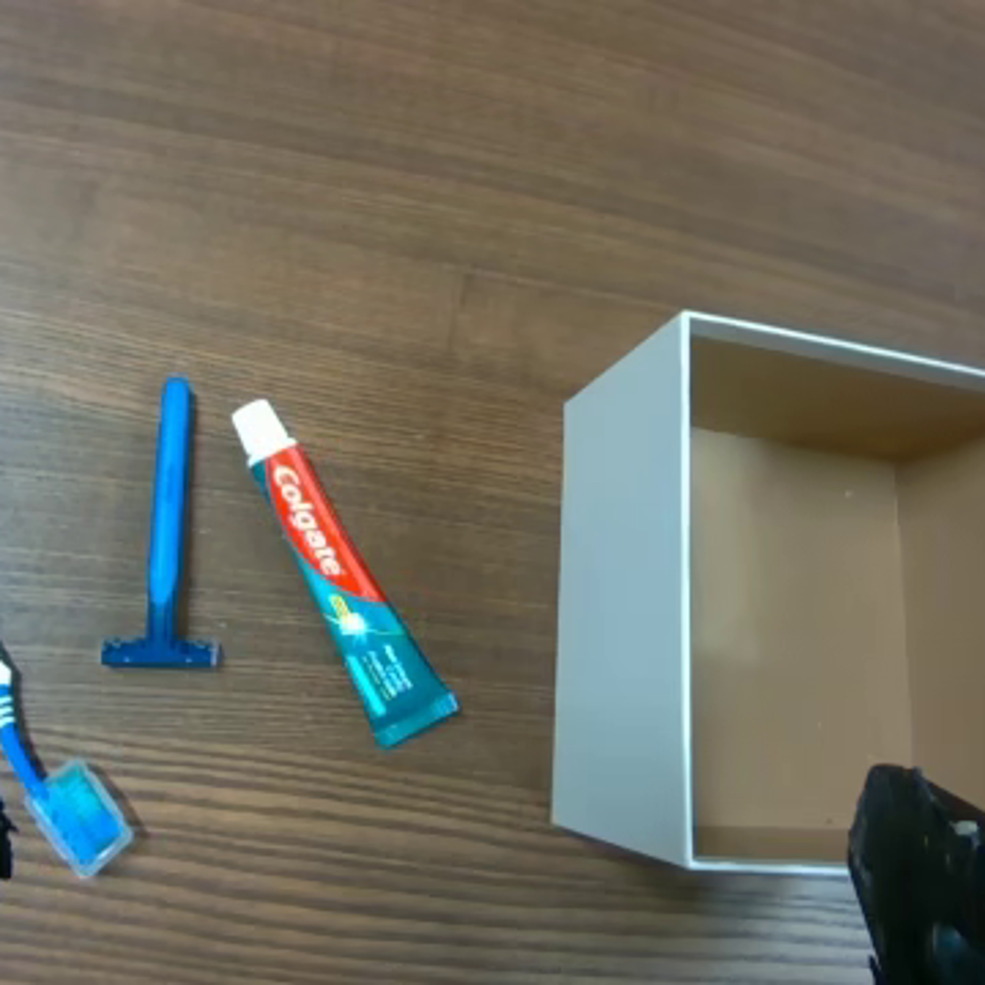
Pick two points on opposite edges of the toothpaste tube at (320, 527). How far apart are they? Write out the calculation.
Physical size ≈ 14.3 cm
Endpoints: (258, 402), (420, 728)
Size in pixels = sqrt((420 - 258)^2 + (728 - 402)^2) = 364 px
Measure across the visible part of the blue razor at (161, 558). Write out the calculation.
Physical size ≈ 10.6 cm
Endpoints: (161, 395), (161, 666)
Size in pixels = 666 - 395 = 271 px
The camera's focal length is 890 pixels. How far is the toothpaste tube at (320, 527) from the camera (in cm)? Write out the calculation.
Distance = focal length * physical size / size in pixels = 890 * 14.3 / 364 = 35.0 cm
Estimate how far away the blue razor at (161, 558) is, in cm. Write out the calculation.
Distance = focal length * physical size / size in pixels = 890 * 10.6 / 271 = 34.8 cm
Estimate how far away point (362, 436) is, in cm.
37.9
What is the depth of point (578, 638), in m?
0.361
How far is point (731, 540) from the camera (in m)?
0.412
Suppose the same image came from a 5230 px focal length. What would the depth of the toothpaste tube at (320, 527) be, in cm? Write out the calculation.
Distance = focal length * physical size / size in pixels = 5230 * 14.3 / 364 = 205.5 cm
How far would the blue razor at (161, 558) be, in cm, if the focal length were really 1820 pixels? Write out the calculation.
Distance = focal length * physical size / size in pixels = 1820 * 10.6 / 271 = 71.2 cm
